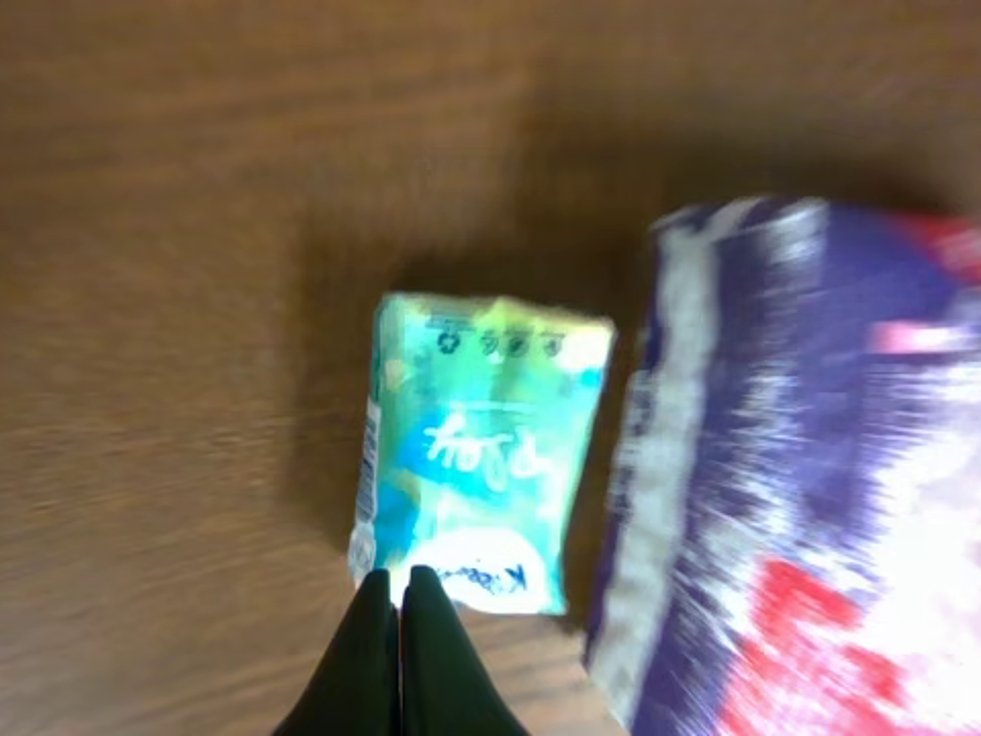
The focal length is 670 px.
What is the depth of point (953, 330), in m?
0.14
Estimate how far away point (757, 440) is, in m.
0.14
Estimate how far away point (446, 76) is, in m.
0.17
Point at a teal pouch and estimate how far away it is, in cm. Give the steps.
Position in the image: (489, 364)
Opposite edges: (464, 601), (498, 298)
Size in the image = √((498 − 464)² + (601 − 298)²) = 305 px
Physical size ≈ 7.0 cm
Distance = focal length × physical size ÷ size in the image = 670 × 7.0 ÷ 305 = 15.4 cm
